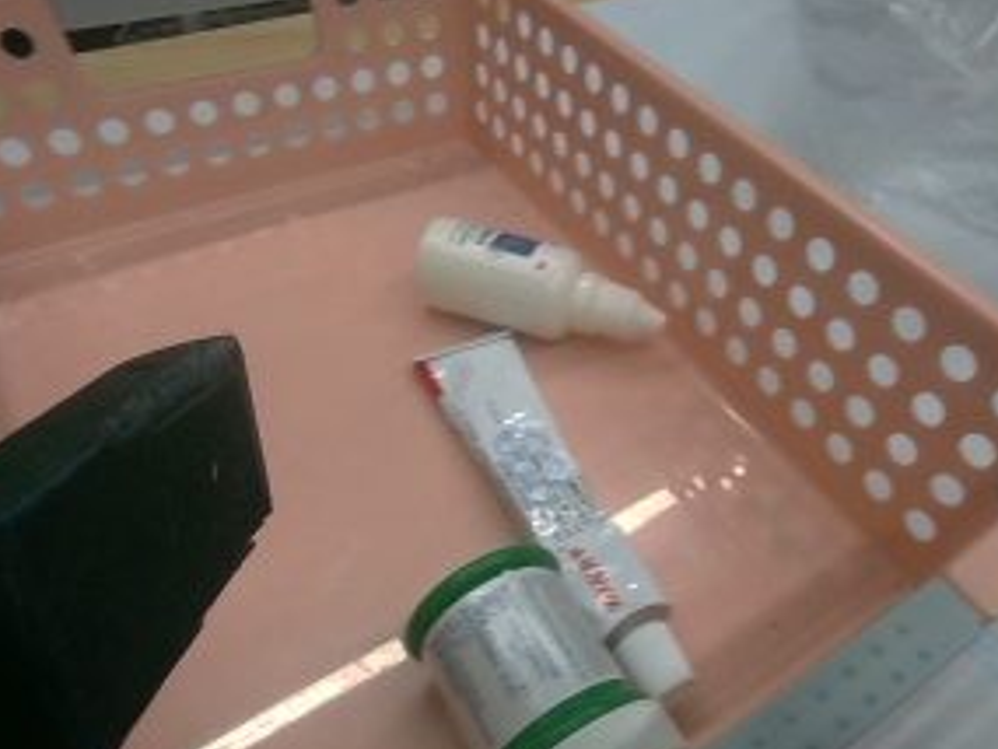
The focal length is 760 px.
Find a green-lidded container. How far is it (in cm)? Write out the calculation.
Pixel: (565, 733)
Edge pixels: (461, 728), (601, 642)
Size in the image = √((601 - 461)² + (728 - 642)²) = 164 px
Physical size ≈ 3.3 cm
Distance = focal length × physical size / size in the image = 760 × 3.3 / 164 = 15.3 cm
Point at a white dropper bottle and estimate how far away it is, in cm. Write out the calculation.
Pixel: (495, 278)
Edge pixels: (421, 255), (663, 324)
Size in the image = √((663 - 421)² + (324 - 255)²) = 252 px
Physical size ≈ 8.1 cm
Distance = focal length × physical size / size in the image = 760 × 8.1 / 252 = 24.4 cm
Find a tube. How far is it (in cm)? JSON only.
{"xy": [474, 376], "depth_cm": 23.9}
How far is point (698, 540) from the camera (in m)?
0.215
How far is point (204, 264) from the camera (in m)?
0.273
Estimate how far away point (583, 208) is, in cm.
28.0
